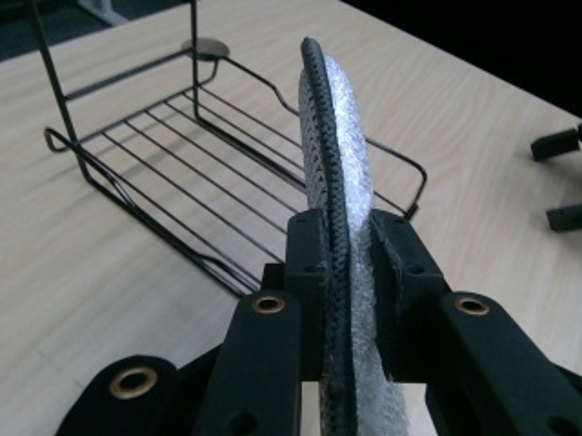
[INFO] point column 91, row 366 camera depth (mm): 205
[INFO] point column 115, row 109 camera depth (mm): 332
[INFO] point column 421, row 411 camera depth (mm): 215
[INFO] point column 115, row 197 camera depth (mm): 273
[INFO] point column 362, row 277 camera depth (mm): 92
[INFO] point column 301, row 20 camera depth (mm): 498
